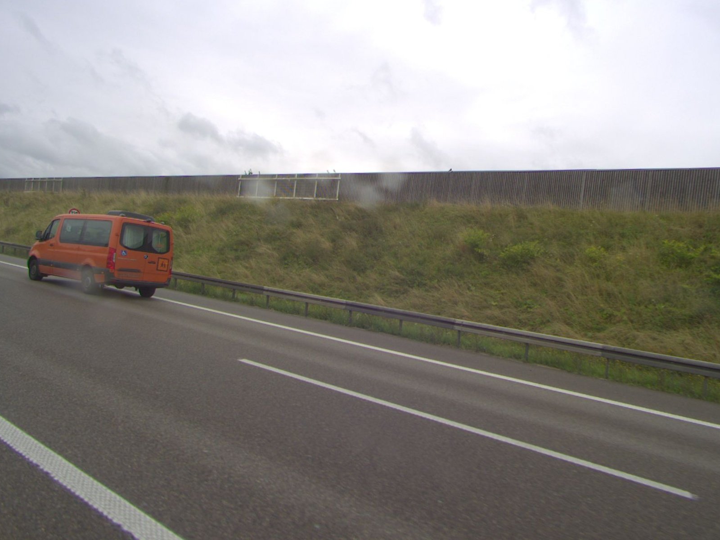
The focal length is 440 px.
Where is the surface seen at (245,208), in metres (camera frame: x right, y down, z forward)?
(-8.48, -4.38, 33.63)

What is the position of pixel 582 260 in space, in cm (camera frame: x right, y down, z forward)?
(911, -36, 1762)

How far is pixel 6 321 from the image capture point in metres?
7.93

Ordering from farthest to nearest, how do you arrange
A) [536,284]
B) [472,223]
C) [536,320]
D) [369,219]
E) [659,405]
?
[369,219], [472,223], [536,284], [536,320], [659,405]

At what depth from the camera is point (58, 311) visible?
387 inches

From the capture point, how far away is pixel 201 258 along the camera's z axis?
1066 inches

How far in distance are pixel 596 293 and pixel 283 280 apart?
14428mm

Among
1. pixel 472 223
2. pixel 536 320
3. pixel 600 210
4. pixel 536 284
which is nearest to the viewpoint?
pixel 536 320

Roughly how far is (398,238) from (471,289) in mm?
6402

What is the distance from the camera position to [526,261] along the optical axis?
18662mm

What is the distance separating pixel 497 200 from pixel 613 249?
815cm

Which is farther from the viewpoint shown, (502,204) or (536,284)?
(502,204)

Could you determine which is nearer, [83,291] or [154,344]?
[154,344]

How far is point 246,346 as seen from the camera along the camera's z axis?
8487 mm

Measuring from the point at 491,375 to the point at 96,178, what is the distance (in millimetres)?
54979

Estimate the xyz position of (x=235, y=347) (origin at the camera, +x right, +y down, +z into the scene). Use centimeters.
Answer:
(-227, 135, 821)

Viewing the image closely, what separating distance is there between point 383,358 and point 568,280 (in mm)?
10456

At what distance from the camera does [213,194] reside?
3964cm

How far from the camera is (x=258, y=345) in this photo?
28.2 feet

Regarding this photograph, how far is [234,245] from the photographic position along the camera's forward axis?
28.0 metres

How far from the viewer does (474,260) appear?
19664mm

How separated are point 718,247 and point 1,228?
56996mm

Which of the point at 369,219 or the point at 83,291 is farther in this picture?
the point at 369,219
